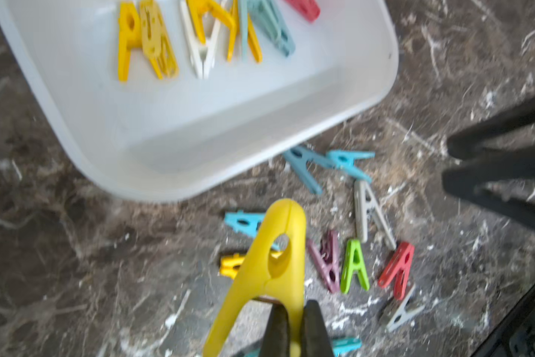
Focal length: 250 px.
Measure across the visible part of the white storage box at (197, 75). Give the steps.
Real size ≈ 23.9 cm
Endpoints: (23, 75), (396, 75)
Size in pixels = 396 − 23 = 373 px
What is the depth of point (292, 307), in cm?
7.9
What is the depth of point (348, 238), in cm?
26.0
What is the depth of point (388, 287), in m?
0.274
